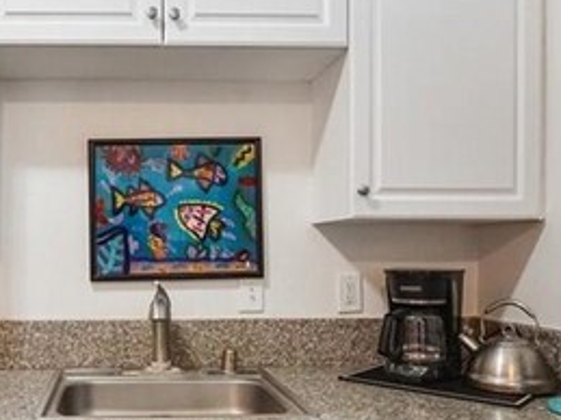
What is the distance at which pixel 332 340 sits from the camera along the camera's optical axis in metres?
2.11

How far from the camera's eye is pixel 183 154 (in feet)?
6.81

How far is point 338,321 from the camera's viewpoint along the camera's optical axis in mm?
2123

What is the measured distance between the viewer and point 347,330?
2123 mm

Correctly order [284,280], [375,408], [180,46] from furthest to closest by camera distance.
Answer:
[284,280] → [180,46] → [375,408]

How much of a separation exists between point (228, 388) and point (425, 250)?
30.2 inches

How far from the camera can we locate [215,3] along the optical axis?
1.80 metres

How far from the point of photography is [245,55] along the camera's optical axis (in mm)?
1894

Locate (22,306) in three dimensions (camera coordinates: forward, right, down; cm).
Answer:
(192, -76, 28)

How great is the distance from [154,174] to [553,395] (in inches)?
46.5

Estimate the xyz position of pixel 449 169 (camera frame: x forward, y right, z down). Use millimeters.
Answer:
(1901, 409, -89)

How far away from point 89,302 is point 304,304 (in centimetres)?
65

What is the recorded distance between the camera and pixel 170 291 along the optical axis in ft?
6.66

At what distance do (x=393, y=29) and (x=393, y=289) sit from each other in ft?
2.17

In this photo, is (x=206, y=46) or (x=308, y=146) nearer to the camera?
(x=206, y=46)

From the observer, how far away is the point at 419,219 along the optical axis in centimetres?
190

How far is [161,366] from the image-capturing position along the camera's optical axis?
6.22 feet

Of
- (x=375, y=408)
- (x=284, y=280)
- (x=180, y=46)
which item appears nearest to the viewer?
(x=375, y=408)

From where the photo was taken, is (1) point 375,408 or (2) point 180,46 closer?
(1) point 375,408

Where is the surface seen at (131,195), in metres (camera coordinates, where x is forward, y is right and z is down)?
(2.02, -0.45, -0.04)

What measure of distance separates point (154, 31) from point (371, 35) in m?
0.54

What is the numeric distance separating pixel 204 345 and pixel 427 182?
752mm
